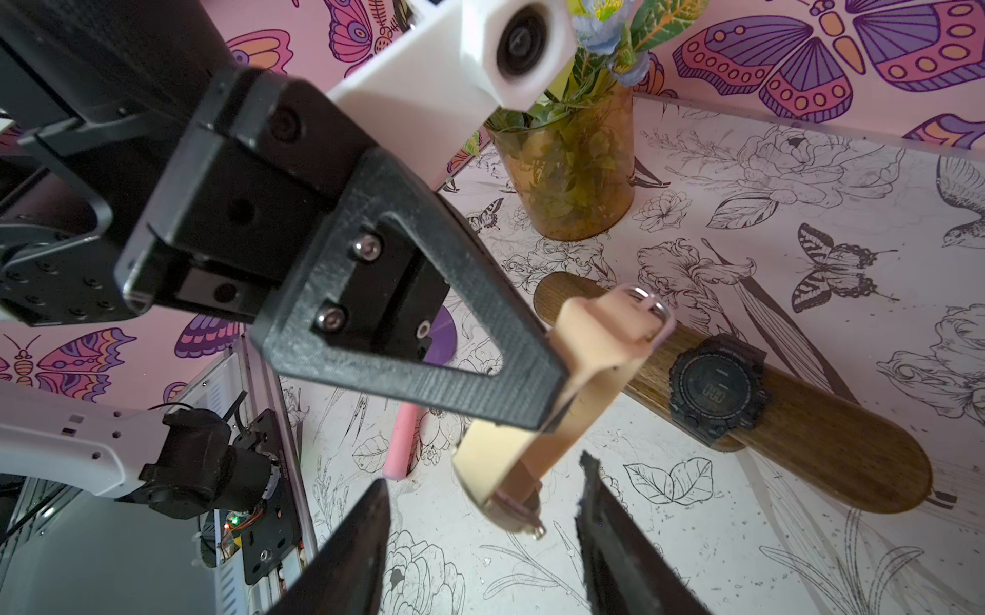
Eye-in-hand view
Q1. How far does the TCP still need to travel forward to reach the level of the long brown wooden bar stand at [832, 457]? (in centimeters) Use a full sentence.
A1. The forward distance from the fingertips along the tool axis to the long brown wooden bar stand at [832, 457] is 8 cm.

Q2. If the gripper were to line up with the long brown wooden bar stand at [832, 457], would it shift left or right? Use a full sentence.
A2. Compared with the jaws, the long brown wooden bar stand at [832, 457] is off to the right.

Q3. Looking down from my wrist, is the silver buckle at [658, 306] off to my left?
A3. nope

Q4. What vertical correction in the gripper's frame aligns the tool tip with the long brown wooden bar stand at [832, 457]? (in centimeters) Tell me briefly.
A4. Move 7 cm down.

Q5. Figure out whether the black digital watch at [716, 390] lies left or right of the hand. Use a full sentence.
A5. The black digital watch at [716, 390] is positioned to the gripper's right.

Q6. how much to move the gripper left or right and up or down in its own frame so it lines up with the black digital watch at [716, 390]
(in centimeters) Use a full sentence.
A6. It's 15 cm right and 6 cm down in the gripper's frame.

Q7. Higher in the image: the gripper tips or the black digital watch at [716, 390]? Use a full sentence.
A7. The black digital watch at [716, 390] is higher in the image.

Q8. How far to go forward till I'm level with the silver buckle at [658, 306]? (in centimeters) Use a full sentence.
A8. In the gripper's forward direction, the gap from the tips to the silver buckle at [658, 306] measures 2 cm.

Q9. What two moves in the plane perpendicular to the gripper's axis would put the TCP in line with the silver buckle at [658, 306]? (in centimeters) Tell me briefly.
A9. You'd move 5 cm right and 4 cm up.

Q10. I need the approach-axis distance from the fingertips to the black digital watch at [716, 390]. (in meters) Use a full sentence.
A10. Along where the gripper points, the separation between its tips and the black digital watch at [716, 390] is 0.11 m.

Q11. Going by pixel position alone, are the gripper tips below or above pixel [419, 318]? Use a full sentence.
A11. In the 2D image, the gripper tips are below pixel [419, 318].

